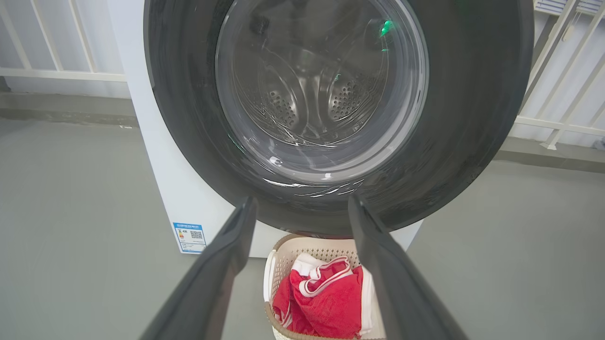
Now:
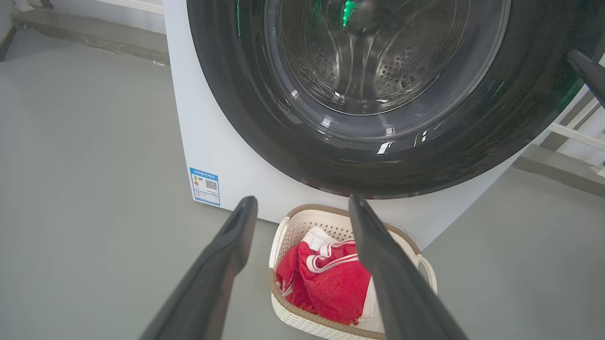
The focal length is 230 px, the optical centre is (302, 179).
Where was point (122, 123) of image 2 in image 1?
[97, 191]
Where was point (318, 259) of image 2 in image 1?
[310, 283]
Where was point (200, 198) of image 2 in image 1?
[187, 250]
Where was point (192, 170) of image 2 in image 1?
[175, 224]
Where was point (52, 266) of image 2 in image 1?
out of view
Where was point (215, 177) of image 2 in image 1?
[199, 227]
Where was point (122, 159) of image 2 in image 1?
[103, 227]
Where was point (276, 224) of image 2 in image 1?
[264, 258]
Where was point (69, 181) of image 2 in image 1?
[52, 259]
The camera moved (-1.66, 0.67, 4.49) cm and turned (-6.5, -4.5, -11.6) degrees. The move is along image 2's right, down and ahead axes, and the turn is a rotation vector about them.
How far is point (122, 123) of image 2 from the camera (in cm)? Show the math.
Same point in image 1: (97, 191)
Lens distortion: too large to triangulate
Depth by eye ≈ 68.0 cm
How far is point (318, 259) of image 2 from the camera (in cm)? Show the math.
Same point in image 1: (310, 283)
Lens distortion: small
With the camera's turn undone = (310, 283) rotated by (6.5, 4.5, 11.6) degrees = (310, 255)
Shift in x = 310 - 318 = -8 px, too small to triangulate
Depth by eye ≈ 44.9 cm
